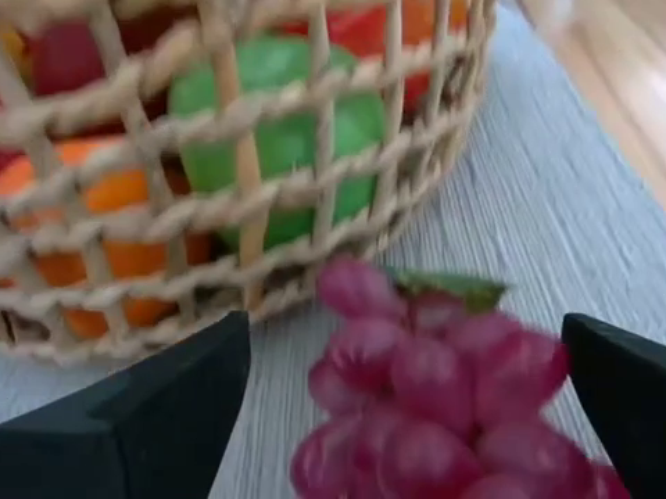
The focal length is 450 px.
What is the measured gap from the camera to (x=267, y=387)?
15.7cm

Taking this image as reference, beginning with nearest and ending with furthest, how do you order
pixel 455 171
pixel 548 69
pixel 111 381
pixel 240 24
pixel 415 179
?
pixel 111 381 → pixel 240 24 → pixel 415 179 → pixel 455 171 → pixel 548 69

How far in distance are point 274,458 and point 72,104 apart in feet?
0.361

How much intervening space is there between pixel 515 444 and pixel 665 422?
0.027 metres

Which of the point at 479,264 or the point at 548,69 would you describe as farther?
the point at 548,69

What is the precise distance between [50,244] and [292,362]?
0.082m

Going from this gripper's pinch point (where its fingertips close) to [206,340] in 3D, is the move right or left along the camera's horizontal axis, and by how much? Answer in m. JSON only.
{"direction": "left", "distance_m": 0.045}

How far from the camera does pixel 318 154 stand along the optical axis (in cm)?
12.8

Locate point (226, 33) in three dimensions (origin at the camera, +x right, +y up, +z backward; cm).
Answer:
(-2.4, 4.9, -10.4)

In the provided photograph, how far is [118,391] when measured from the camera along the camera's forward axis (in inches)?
2.70

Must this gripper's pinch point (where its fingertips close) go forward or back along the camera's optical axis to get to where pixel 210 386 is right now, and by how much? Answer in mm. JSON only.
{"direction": "back", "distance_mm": 23}

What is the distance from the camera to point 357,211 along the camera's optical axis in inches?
5.86

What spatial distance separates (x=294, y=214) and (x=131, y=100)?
5.1 centimetres

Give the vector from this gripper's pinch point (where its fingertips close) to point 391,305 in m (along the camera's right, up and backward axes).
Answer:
(-0.004, 0.005, -0.010)

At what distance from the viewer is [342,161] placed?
0.434ft

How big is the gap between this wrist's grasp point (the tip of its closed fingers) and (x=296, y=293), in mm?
57

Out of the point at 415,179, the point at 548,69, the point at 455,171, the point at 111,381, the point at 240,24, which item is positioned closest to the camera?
the point at 111,381

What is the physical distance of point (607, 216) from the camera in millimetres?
174

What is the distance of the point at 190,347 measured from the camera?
8.6cm

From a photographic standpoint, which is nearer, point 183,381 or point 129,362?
point 183,381

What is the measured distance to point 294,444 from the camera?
0.460 ft

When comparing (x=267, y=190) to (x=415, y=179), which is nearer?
(x=267, y=190)

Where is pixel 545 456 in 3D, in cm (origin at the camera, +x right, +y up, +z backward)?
(4.2, -4.1, -8.3)

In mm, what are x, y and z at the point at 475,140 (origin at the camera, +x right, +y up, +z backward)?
(74, 56, -227)

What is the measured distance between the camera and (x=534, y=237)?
6.87 inches

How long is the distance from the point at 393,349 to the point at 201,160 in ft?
0.230

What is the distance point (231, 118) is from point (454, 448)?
9.1cm
